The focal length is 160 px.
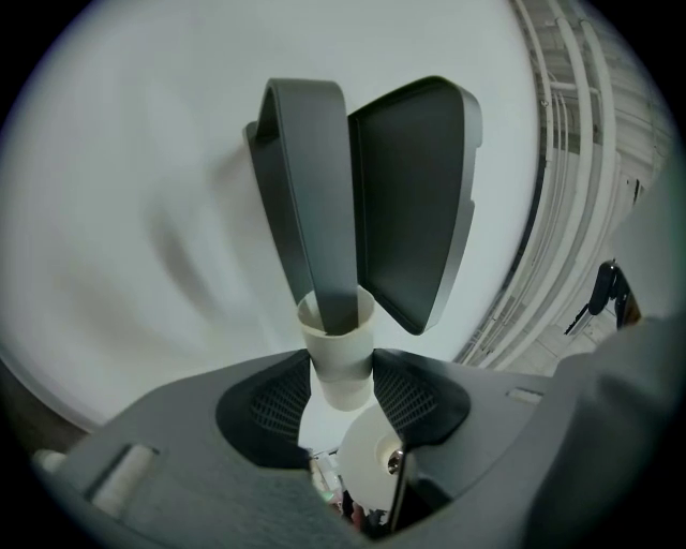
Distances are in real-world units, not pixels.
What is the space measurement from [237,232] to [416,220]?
13.5 cm

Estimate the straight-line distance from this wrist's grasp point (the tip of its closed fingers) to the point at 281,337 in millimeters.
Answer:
134

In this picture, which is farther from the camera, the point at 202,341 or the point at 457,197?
the point at 202,341

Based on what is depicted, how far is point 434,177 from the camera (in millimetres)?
75

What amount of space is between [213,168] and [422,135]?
0.456 ft

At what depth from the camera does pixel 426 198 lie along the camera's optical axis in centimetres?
8.5

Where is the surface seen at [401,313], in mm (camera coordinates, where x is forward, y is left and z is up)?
(141, -53, -37)

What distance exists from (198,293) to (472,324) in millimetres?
1458

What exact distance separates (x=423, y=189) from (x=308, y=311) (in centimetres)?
9.8

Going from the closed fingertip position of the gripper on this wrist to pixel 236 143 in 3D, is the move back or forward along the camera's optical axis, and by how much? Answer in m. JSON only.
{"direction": "back", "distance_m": 0.026}

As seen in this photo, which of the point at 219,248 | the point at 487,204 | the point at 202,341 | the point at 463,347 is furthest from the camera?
the point at 463,347

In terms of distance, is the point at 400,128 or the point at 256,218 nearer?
the point at 400,128

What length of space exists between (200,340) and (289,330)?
0.112m

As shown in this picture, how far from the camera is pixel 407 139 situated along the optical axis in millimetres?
79

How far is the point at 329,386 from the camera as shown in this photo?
93 mm

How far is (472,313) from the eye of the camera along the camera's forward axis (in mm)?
769

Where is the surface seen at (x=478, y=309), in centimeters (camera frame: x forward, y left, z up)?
(82.7, -84.6, -22.4)

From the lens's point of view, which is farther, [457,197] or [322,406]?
[322,406]

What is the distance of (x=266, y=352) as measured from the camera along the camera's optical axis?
0.204 metres

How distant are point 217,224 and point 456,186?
0.161 metres

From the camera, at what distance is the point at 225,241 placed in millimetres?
115

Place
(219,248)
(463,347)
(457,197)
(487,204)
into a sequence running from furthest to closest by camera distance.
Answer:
1. (463,347)
2. (487,204)
3. (219,248)
4. (457,197)

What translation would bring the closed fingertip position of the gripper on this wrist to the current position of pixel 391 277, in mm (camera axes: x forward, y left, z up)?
(29, -35, 50)

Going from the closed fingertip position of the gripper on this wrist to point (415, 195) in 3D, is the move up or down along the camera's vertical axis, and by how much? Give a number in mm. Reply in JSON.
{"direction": "up", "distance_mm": 103}

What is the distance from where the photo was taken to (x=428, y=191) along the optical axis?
0.082m

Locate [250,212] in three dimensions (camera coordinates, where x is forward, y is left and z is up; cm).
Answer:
(11.4, 7.4, 4.8)

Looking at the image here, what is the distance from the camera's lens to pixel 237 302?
14.9cm
